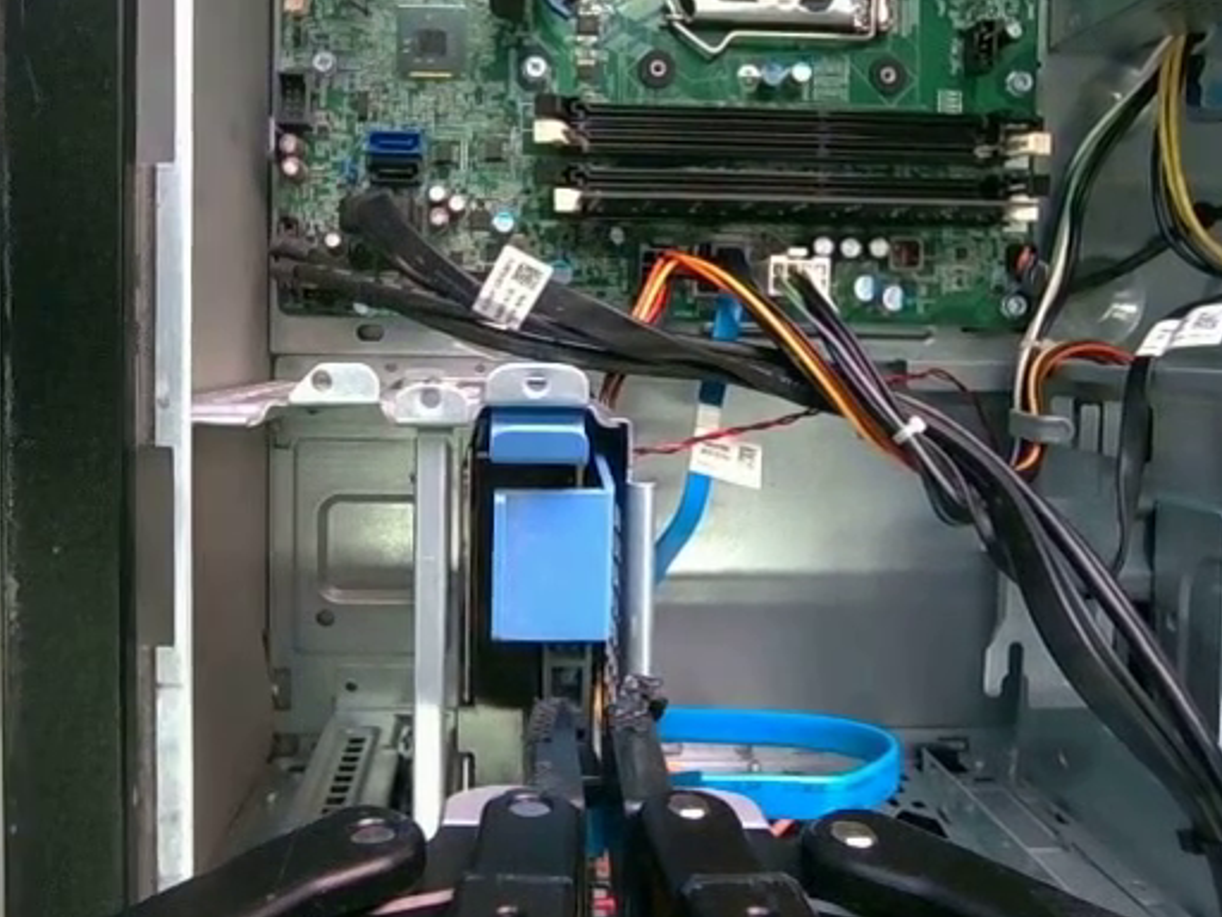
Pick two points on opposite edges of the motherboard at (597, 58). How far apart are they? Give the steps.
Physical size ≈ 24.4 cm
Edges: (278, 58), (1037, 58)
Size in pixels = 1037 - 278 = 759 px
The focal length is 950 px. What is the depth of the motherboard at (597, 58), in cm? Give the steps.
Distance from the camera = focal length * physical size / size in pixels = 950 * 24.4 / 759 = 30.5 cm
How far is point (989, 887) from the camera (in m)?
0.096
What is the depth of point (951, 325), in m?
0.315
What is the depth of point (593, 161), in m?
0.292
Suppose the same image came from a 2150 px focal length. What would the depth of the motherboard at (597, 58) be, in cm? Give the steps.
Distance from the camera = focal length * physical size / size in pixels = 2150 * 24.4 / 759 = 69.1 cm
